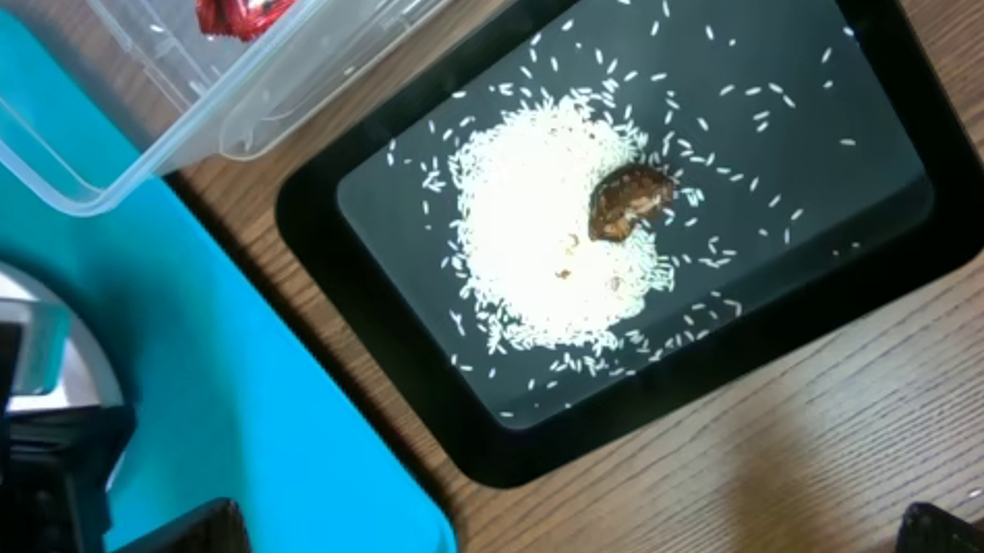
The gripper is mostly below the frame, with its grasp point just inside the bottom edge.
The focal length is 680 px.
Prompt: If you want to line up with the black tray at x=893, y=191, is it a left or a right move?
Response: Right.

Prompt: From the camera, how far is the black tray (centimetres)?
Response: ~30 cm.

